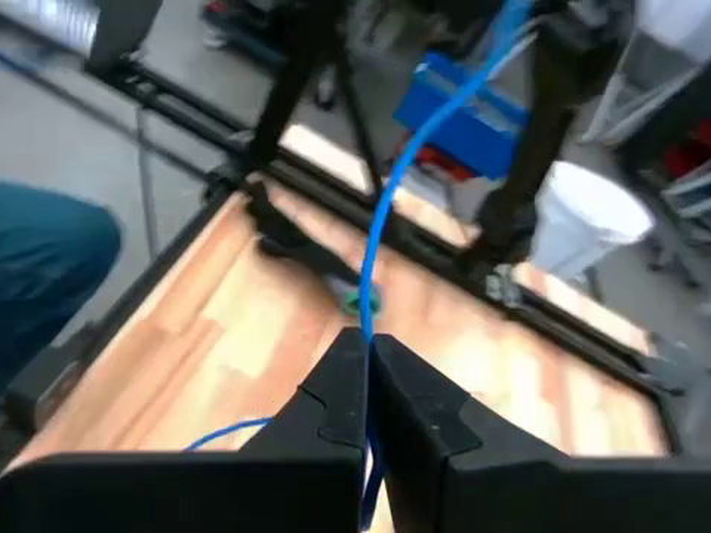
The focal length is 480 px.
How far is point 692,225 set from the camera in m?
3.258

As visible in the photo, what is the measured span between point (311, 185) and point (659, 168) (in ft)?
14.236

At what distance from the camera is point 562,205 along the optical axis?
67.88 inches

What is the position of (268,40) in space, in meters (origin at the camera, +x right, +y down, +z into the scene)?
(-0.451, -1.166, 2.447)

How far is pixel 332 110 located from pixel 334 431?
2602mm

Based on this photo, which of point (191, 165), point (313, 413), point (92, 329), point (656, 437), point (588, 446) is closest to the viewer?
point (313, 413)

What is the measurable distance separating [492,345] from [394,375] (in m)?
0.638

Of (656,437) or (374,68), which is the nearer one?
(656,437)

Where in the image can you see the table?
[237,433]

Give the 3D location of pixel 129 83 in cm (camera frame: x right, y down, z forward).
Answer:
(-31.8, -25.7, 65.1)

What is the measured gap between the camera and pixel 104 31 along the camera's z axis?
0.599 meters

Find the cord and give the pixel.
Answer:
(366, 304)

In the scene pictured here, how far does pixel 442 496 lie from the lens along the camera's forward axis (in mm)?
61

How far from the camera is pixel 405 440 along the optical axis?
0.248ft

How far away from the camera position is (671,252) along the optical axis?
134.57 inches

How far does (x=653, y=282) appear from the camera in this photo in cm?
316.0

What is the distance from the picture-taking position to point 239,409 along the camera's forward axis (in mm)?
441

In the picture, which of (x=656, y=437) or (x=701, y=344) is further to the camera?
(x=701, y=344)

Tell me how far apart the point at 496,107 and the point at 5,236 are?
6.783 feet
